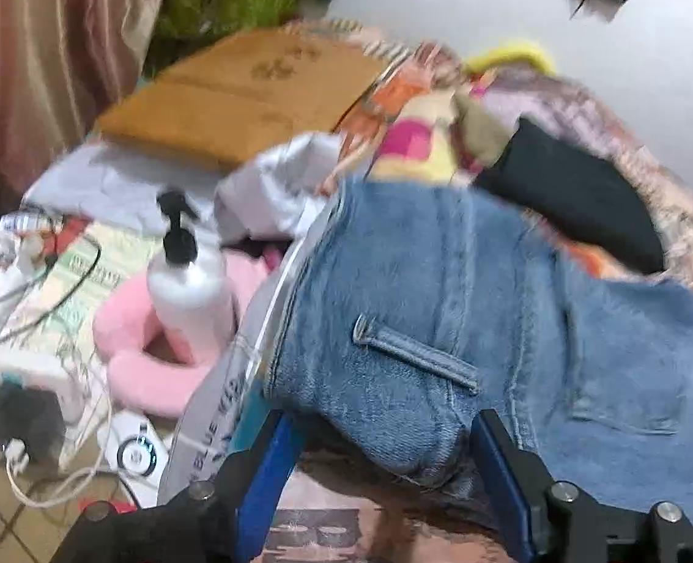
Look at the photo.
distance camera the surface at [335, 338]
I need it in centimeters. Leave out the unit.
12.6

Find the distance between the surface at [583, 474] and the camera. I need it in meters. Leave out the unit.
0.129

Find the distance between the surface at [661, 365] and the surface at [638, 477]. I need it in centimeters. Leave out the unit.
9.9

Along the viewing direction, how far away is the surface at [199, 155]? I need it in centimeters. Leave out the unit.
41.7

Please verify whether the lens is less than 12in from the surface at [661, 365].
yes

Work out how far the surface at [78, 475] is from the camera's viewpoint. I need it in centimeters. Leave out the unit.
25.0

